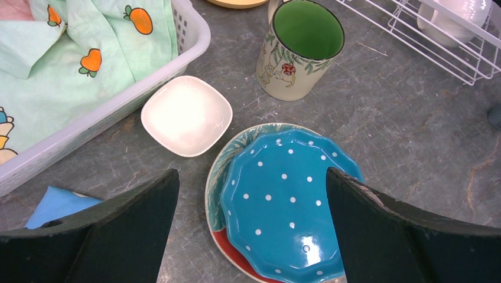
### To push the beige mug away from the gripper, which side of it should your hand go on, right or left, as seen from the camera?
Left.

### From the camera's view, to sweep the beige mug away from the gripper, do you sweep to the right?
Yes.

